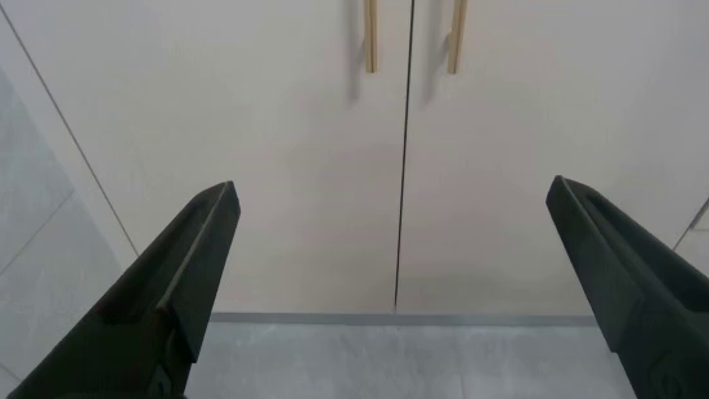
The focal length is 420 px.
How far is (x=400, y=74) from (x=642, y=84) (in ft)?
0.835

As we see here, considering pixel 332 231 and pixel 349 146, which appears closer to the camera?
pixel 349 146

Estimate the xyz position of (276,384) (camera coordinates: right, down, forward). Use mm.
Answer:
(-144, 337, 739)

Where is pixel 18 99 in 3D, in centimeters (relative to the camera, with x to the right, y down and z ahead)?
(-37.8, -11.2, 46.6)

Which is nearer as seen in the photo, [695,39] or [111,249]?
[695,39]

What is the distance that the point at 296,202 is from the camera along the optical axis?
0.551 m

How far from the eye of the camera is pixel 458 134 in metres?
0.474

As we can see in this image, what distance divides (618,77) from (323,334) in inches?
25.34

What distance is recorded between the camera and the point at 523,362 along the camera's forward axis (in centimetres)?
75.4

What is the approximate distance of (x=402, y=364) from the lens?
75.7 cm

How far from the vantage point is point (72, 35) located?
41.8 cm

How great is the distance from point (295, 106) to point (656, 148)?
0.423 m

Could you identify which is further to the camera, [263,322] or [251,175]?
[263,322]

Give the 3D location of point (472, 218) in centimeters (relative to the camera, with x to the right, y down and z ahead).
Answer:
(16.1, 2.6, 55.8)

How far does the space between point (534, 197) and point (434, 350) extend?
0.390 metres

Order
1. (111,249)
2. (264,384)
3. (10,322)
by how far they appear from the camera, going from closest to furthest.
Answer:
(10,322) < (111,249) < (264,384)

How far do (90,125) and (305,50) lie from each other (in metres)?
0.275

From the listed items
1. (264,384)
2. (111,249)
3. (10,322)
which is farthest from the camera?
(264,384)

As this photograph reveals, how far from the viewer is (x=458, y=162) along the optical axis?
500 mm

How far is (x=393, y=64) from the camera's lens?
0.424 m

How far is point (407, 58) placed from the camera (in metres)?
0.420

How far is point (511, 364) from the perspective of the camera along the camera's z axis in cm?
75.2

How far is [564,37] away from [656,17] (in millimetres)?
84
